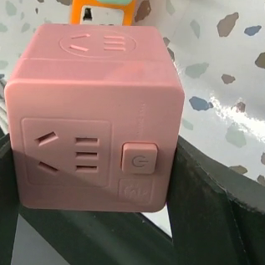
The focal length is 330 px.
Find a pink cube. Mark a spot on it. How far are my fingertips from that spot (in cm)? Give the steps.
Where the fingertips would meet: pixel (93, 137), depth ≈ 14.9 cm
Pink cube: pixel (95, 119), depth ≈ 10.7 cm
Ahead = object depth - fingertip depth = 10.7 - 14.9 = -4.2 cm
Right of the fingertips ≈ 0.1 cm
Down from the fingertips ≈ -1.1 cm
Total distance = √(ahead² + right² + down²) = √((-4.2)² + 0.1² + (-1.1)²) = 4.3 cm
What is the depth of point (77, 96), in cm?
10.4
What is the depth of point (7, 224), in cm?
11.5
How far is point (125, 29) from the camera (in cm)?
14.2
